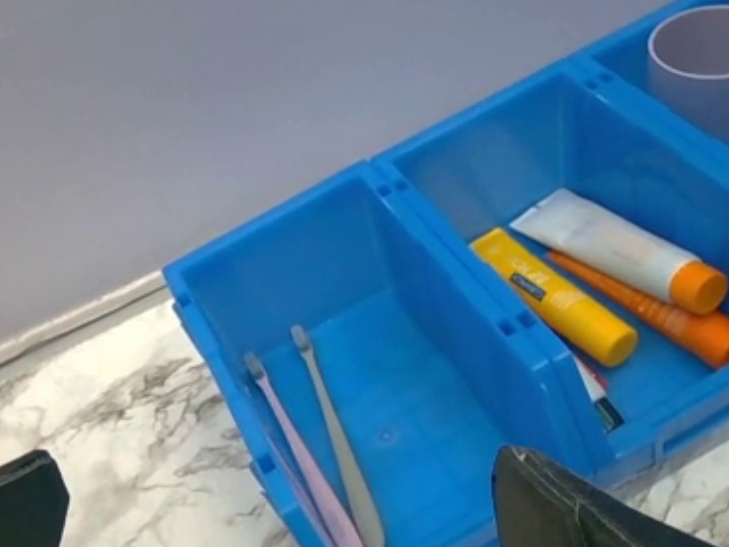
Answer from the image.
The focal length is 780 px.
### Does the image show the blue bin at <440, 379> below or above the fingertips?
Above.

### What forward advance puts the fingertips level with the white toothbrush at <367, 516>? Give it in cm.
15.1 cm.

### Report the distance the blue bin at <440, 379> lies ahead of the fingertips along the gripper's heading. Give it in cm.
24.7 cm.

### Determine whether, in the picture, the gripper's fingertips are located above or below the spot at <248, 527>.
Above.

